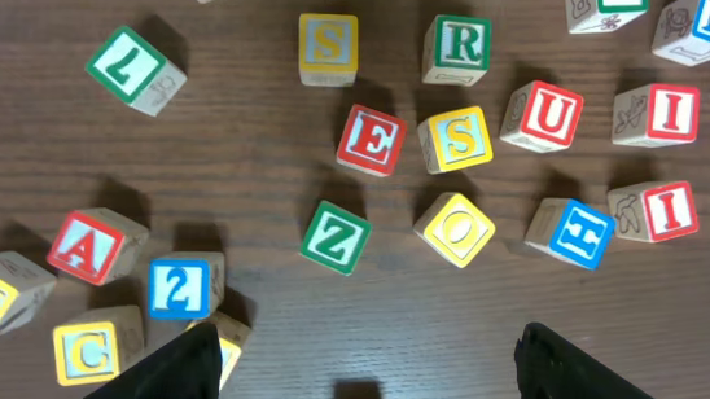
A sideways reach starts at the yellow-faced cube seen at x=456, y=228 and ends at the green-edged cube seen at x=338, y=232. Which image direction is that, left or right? left
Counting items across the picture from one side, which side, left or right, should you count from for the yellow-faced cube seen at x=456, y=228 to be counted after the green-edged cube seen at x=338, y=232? left
